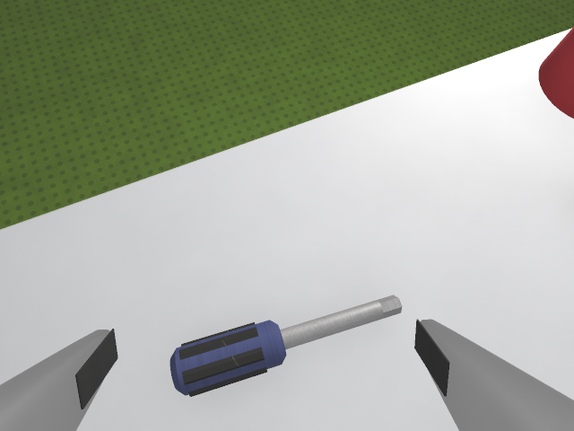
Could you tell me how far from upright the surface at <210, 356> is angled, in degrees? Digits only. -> 83
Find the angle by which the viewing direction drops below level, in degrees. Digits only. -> 66
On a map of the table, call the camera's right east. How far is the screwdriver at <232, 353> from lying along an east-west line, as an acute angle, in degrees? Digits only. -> 17
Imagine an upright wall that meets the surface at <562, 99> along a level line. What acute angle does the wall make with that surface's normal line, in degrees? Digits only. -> 90
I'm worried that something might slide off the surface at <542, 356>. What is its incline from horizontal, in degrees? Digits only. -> 0
